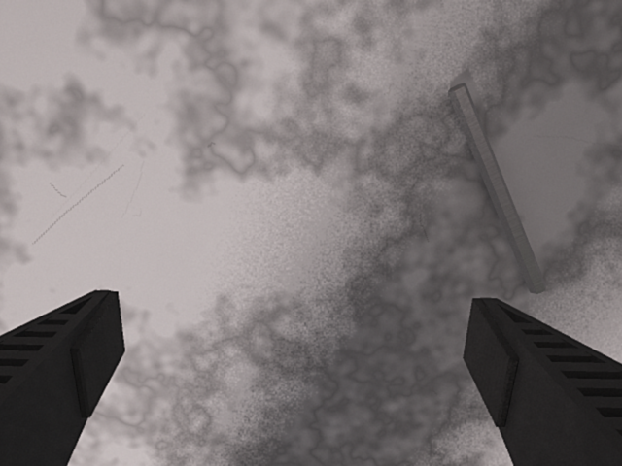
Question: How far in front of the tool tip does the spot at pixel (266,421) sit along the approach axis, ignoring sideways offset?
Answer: 7.5cm.

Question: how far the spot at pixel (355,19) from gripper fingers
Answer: 10.0cm in a straight line.

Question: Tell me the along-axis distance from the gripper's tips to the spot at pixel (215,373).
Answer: About 7.5cm along the axis.

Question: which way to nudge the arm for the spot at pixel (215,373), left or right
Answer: Left, as far as I can tell.

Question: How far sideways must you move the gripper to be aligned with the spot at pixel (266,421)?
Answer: Best guess: 1.1cm left.

